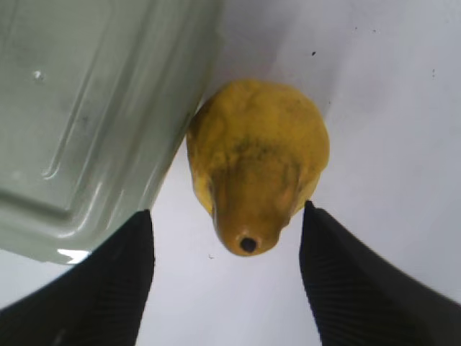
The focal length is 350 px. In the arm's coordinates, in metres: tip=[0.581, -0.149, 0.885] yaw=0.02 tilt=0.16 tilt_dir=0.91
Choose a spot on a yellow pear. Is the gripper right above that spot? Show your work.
Yellow pear: at (258, 144)
Where the gripper would land: (226, 223)
Offset right in the picture ≈ 0.016 m
Offset up in the picture ≈ 0.024 m
Picture right, in the arm's axes = (cos(yaw), sin(yaw)) = (cos(0.02), sin(0.02)) = (1.000, 0.020)
Picture up, in the arm's axes = (-sin(yaw), cos(yaw)) = (-0.020, 1.000)
Move = offset right × picture right + offset up × picture up = 0.016 × (1.000, 0.020) + 0.024 × (-0.020, 1.000) = (0.016, 0.024) m
Target = tip + move = (0.581, -0.149) + (0.016, 0.024) = (0.597, -0.125) m
Distance to move = √(0.016² + 0.024²) = 0.029 m
Lined up (within 0.02 m)? 0.029 ≥ 0.02, so no
